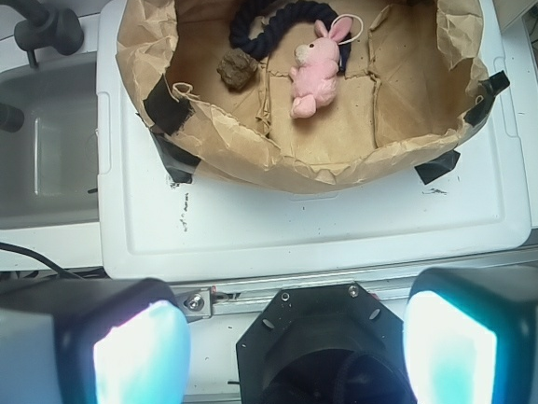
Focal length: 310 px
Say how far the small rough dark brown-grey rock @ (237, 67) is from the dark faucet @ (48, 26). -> About 202 mm apart.
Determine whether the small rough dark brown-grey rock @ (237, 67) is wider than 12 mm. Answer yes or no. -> Yes.
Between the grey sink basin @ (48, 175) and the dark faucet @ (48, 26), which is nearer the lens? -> Closer: the dark faucet
